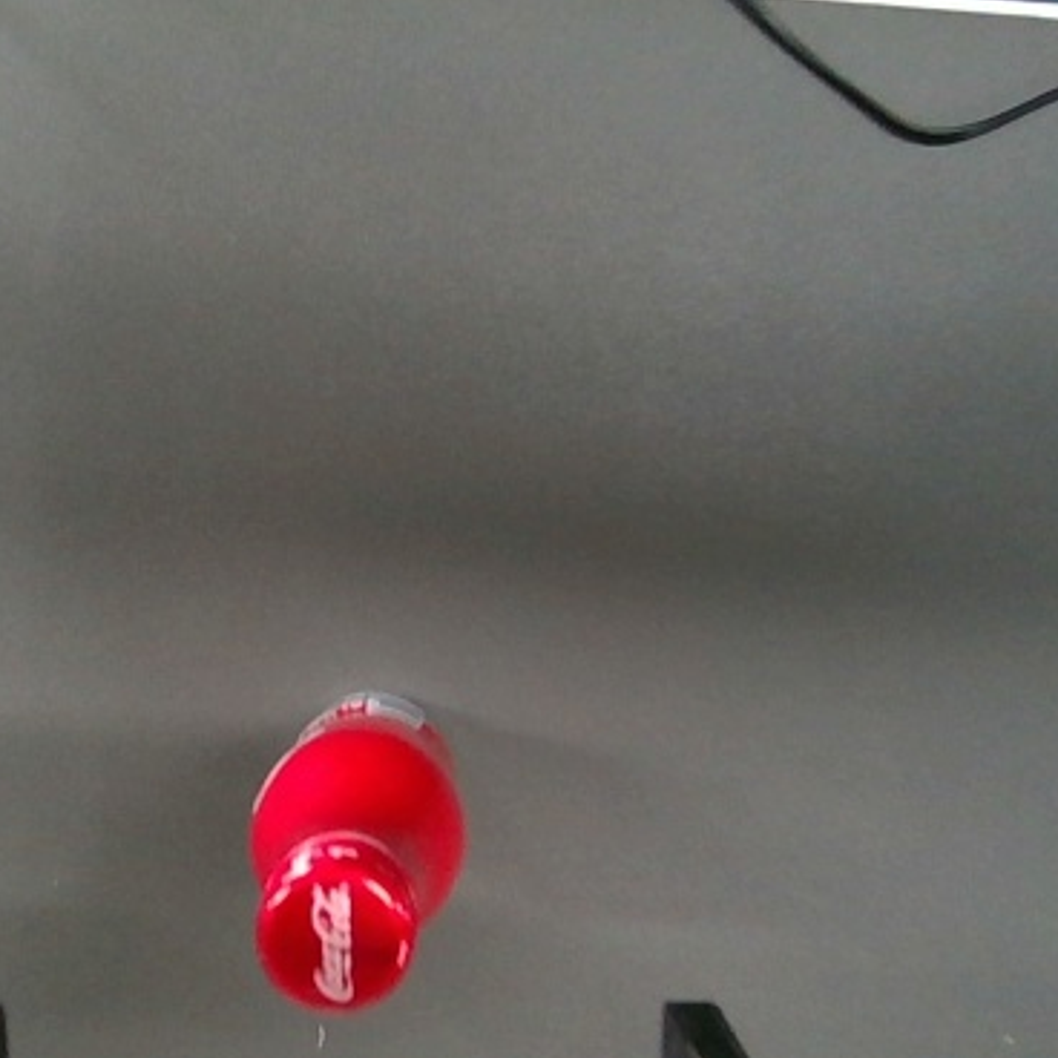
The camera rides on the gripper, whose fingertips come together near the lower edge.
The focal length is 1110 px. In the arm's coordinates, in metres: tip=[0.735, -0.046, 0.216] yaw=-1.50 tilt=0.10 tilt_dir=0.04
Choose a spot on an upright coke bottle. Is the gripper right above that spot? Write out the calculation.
Upright coke bottle: pixel (360, 858)
Spot straight below the gripper: (339, 934)
Error right in the picture ≈ 0.004 m
Error up in the picture ≈ 0.012 m
Picture right, in the arm's axes = (cos(yaw), sin(yaw)) = (cos(-1.50), sin(-1.50)) = (0.071, -0.997)
Picture up, in the arm's axes = (-sin(yaw), cos(yaw)) = (0.997, 0.071)
Move = error right × picture right + error up × picture up = 0.004 × (0.071, -0.997) + 0.012 × (0.997, 0.071) = (0.012, -0.003) m
Target = tip + move = (0.735, -0.046) + (0.012, -0.003) = (0.747, -0.049) m
Length of the move = √(0.012² + (-0.003)²) = 0.012 m
Lined up (within 0.02 m)? 0.012 < 0.02, so yes
